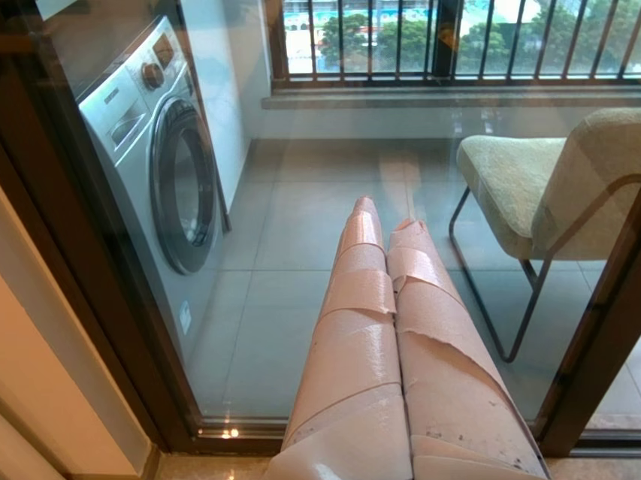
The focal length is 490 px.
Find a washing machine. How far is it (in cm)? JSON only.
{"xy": [143, 115], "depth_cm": 72.8}
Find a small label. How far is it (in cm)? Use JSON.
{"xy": [186, 310], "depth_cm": 104.5}
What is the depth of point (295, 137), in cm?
74.8
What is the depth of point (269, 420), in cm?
133.2
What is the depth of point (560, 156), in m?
0.728
